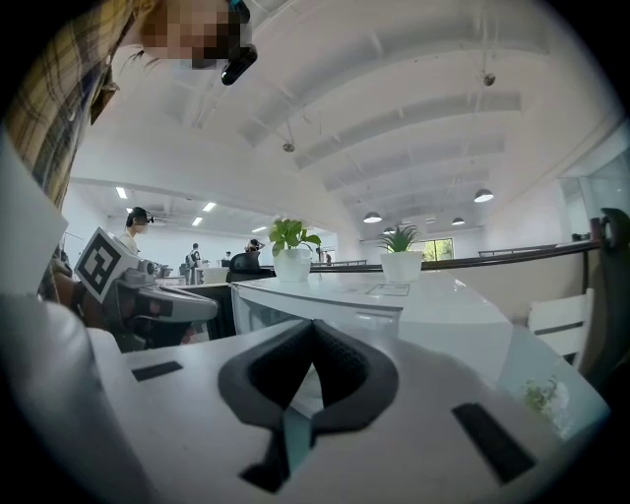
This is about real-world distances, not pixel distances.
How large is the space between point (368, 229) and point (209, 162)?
5.442 m

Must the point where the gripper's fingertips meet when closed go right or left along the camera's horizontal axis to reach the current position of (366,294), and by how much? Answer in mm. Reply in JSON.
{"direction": "right", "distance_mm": 67}

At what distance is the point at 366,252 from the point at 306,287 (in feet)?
19.210

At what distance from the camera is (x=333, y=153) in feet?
10.448

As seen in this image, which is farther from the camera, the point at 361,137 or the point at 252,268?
the point at 361,137

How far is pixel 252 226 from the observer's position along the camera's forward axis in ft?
16.939

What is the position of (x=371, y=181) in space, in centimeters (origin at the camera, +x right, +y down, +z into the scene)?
(162.1, -196.4, 395.8)

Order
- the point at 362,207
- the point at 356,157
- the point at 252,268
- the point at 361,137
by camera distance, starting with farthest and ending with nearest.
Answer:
the point at 362,207, the point at 356,157, the point at 361,137, the point at 252,268

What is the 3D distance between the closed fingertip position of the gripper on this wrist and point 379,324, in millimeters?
72

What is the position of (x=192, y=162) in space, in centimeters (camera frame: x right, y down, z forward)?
(-225.1, -157.2, 201.2)

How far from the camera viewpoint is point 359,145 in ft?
9.733

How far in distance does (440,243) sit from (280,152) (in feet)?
18.463

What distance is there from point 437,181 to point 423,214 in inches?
53.72

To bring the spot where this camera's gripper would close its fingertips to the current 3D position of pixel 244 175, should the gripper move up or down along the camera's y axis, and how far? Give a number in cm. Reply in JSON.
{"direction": "up", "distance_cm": 164.8}

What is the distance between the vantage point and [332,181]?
432.9 cm

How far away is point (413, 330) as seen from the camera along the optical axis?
9.3 cm

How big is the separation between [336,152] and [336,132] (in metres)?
0.500

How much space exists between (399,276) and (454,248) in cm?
580.3

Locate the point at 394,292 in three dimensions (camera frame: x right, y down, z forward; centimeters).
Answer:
(9.2, 5.2, 16.0)

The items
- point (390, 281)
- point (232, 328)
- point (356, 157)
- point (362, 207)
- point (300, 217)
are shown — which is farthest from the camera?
point (362, 207)

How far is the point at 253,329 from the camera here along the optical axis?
32.6cm

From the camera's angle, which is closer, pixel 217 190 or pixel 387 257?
pixel 387 257

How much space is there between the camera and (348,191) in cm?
459.9

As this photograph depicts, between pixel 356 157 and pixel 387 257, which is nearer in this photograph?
pixel 387 257

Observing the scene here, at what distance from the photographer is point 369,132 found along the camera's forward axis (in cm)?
258.7

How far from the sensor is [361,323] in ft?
0.451

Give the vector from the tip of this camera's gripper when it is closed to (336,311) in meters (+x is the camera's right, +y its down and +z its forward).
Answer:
(0.029, 0.016, 0.050)
